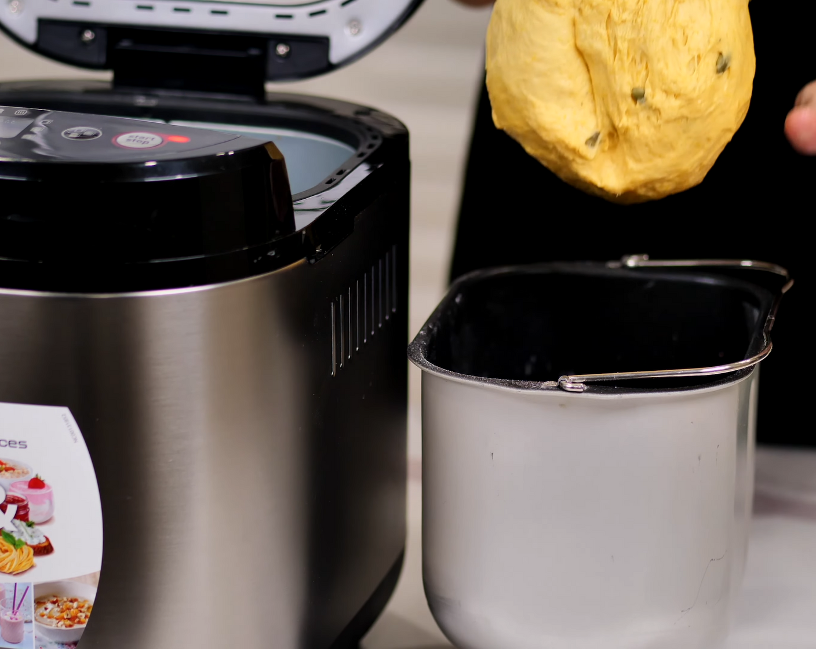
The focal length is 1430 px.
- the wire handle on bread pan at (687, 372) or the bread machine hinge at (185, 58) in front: The wire handle on bread pan.
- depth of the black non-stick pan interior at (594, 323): 73 centimeters.
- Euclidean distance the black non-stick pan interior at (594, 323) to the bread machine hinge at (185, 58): 25 centimeters.
